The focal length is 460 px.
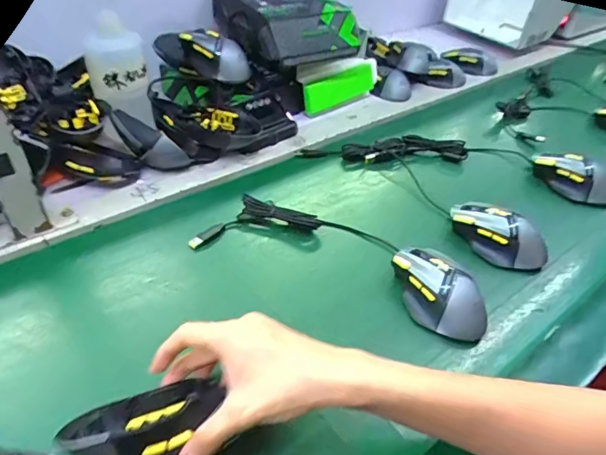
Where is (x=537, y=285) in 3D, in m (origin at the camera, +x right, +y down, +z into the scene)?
(0.265, 0.066, 0.514)

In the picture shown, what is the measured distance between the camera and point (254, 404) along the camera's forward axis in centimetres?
30.7

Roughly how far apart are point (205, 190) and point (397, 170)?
27.1 centimetres

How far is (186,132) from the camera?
0.615m

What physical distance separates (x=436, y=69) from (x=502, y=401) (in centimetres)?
67.6

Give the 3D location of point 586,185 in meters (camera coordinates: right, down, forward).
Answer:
(0.396, -0.058, 0.635)

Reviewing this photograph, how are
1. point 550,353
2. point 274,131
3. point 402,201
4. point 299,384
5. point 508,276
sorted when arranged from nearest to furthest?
1. point 299,384
2. point 550,353
3. point 508,276
4. point 402,201
5. point 274,131

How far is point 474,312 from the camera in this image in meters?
0.444

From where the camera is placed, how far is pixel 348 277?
1.722 feet

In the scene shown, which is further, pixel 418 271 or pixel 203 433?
pixel 418 271

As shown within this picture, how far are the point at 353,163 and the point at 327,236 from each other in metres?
0.163

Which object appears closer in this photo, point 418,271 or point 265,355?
point 265,355

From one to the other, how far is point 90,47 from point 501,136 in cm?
63.0

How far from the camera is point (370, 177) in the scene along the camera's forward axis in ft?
2.113

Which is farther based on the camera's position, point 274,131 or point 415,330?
point 274,131

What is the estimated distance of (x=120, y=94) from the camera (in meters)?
0.588

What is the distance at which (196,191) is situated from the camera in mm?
588

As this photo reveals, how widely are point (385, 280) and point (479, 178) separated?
0.270 m

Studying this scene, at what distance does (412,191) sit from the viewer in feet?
2.049

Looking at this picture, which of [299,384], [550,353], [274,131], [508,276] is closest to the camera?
[299,384]

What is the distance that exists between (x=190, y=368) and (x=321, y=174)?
33.5 centimetres

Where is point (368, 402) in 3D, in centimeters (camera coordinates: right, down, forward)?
(4.4, 11.8, 30.7)

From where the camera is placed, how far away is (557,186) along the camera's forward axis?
0.641m
